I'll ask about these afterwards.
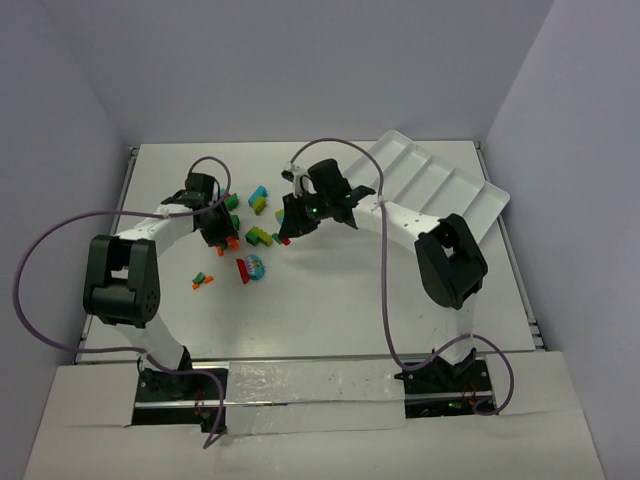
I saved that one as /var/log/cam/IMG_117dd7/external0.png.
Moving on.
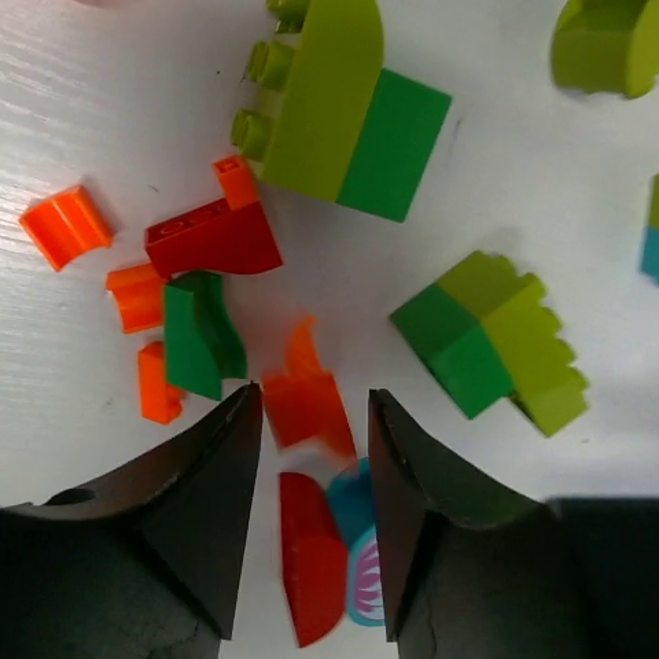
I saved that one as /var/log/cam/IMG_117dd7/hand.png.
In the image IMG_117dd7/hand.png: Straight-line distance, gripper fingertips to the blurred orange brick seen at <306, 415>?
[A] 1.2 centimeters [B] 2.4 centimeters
[A] 1.2 centimeters

